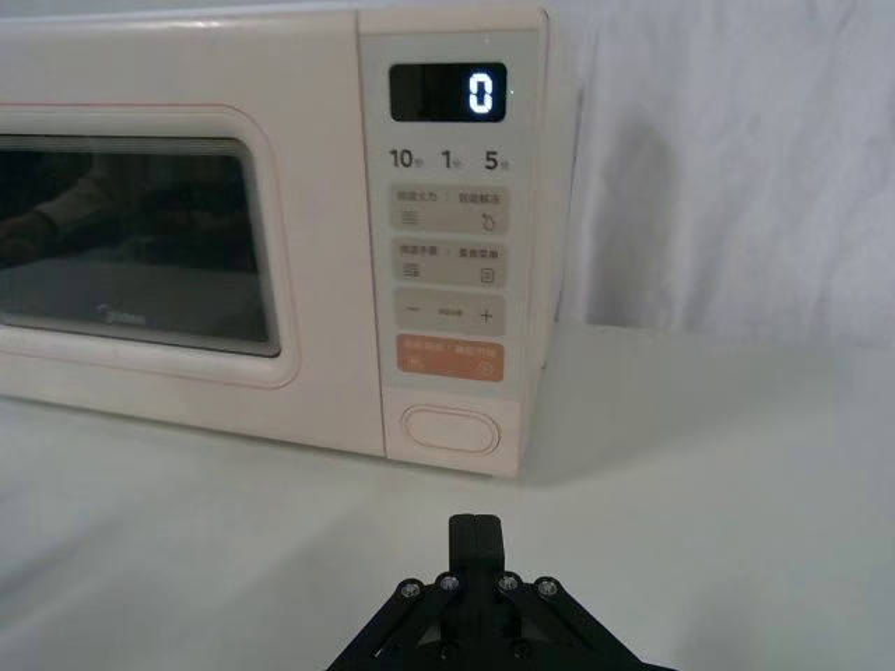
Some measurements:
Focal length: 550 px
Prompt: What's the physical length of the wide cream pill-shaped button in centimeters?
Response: It measures roughly 5.7 cm.

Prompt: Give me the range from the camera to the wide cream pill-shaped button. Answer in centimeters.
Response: 31.5 cm or so.

